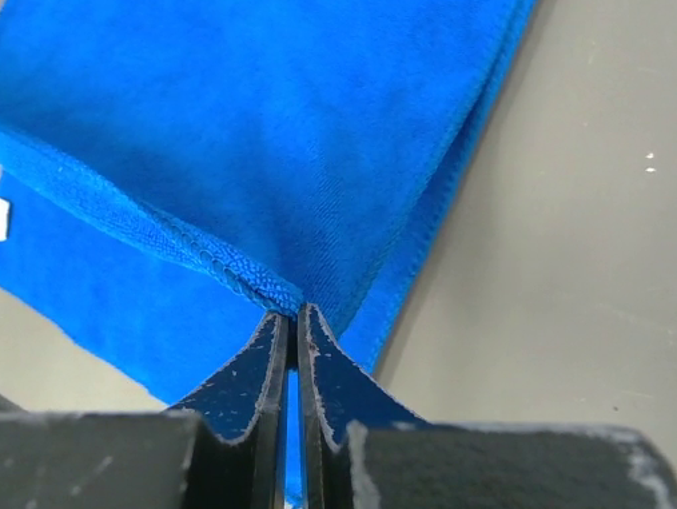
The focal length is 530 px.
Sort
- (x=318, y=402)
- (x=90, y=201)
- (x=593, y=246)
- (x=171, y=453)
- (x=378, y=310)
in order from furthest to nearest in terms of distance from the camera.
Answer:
(x=378, y=310) → (x=593, y=246) → (x=90, y=201) → (x=318, y=402) → (x=171, y=453)

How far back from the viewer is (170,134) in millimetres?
260

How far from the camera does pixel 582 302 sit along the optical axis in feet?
0.70

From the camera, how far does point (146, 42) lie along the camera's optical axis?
27.8cm

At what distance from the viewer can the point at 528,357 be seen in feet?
0.73

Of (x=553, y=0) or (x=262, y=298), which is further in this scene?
(x=553, y=0)

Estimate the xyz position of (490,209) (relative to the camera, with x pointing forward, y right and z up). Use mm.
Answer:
(226, 64, 19)

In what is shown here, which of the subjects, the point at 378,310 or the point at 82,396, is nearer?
the point at 378,310

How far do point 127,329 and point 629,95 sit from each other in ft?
0.90

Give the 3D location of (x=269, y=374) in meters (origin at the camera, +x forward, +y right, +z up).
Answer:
(0.093, -0.012, -0.021)

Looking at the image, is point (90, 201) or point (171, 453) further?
point (90, 201)

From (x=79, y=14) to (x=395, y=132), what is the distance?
8.29 inches

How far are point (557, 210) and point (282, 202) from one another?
0.378ft

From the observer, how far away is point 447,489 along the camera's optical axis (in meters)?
0.03

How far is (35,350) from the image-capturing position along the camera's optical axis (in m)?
0.34

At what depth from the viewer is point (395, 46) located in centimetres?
23.4

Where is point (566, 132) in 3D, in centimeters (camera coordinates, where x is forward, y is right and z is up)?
(21.4, 9.2, 4.9)

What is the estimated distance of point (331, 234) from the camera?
0.22 m

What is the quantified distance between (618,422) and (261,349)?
17.0 cm

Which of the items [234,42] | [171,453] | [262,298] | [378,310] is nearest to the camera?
[171,453]

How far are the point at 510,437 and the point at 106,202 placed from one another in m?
0.18

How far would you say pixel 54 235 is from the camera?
12.70 inches

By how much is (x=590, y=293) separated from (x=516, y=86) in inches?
3.54
